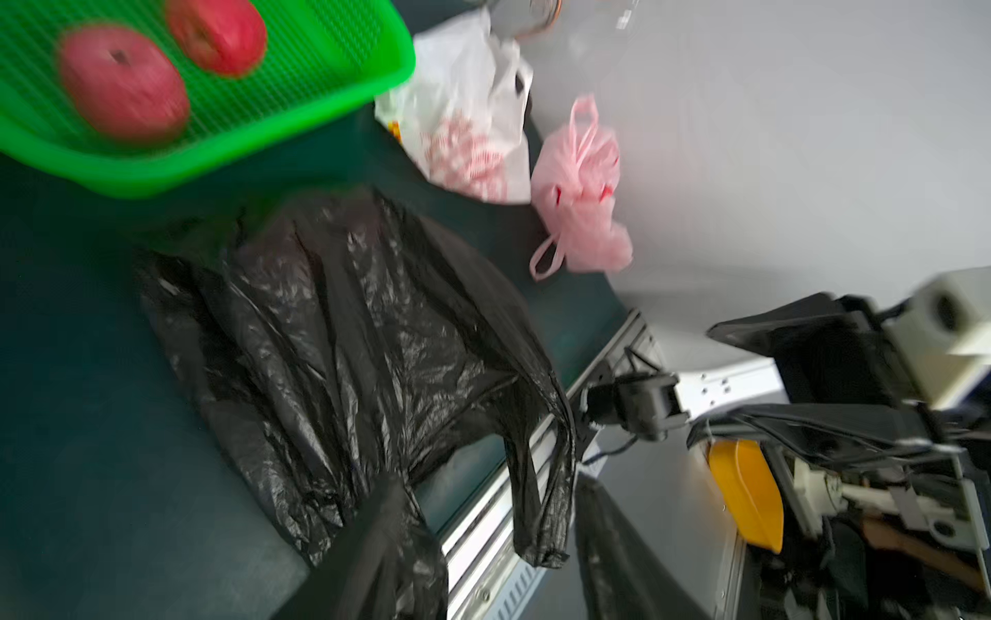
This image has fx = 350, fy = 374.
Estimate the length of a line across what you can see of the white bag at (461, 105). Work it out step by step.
Physical size ≈ 22.5 cm
Opposite edges: (375, 104), (525, 106)
Apparent size = √((525 − 375)² + (106 − 104)²) = 150 px
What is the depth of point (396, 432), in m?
0.312
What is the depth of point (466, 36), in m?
0.498
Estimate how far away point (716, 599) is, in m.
0.684
